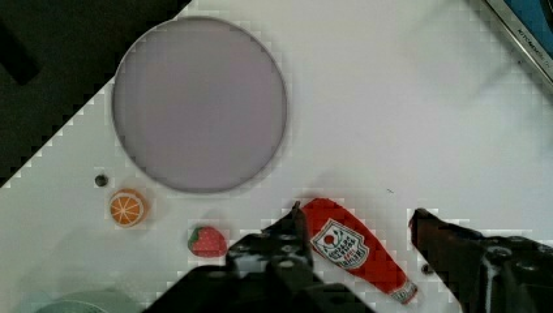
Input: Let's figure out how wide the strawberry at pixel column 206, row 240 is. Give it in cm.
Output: 5.4
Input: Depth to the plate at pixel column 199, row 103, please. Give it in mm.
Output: 538
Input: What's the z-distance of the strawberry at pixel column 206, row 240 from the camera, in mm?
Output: 575
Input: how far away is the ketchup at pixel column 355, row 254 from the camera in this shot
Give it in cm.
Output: 56.5
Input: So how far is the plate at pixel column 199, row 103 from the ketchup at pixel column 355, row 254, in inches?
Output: 11.8
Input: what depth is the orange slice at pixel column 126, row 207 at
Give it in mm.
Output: 570
